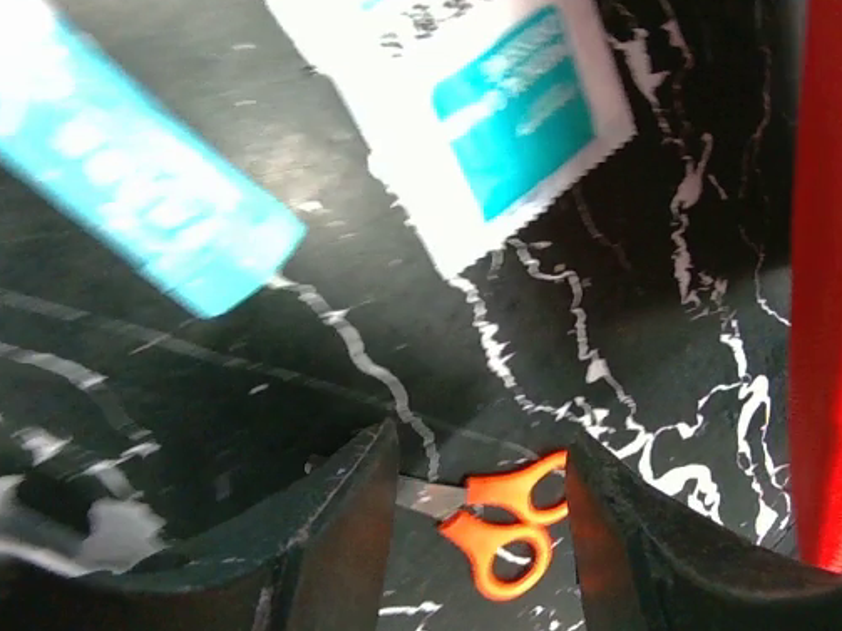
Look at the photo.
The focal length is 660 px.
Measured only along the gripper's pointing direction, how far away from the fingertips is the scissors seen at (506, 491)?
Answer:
0.6 cm
